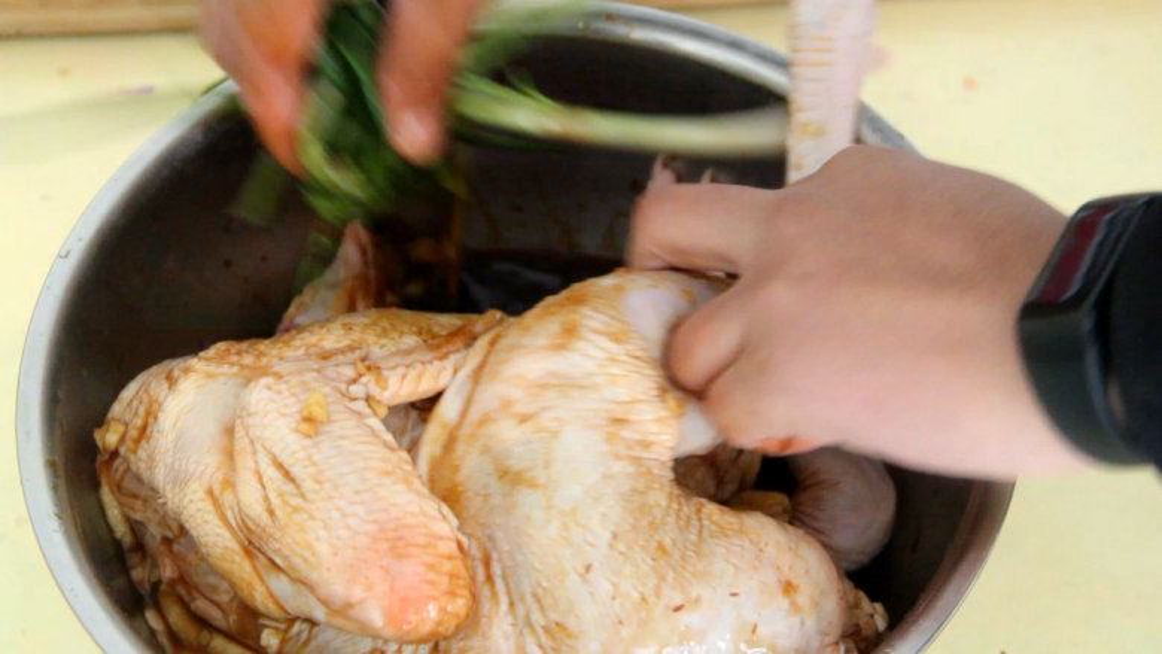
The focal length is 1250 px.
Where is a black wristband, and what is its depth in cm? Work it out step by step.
Position in the image: (1091, 327)
Endpoints: (1088, 452), (1103, 201)
Span in pixels = sqrt((1103 - 1088)**2 + (452 - 201)**2) = 251 px
Physical span ~ 6.0 cm
Depth = focal length * physical span / span in pixels = 1250 * 6.0 / 251 = 29.9 cm
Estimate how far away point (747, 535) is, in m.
0.376
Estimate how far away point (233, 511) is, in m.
0.371
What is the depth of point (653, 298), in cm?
39.6
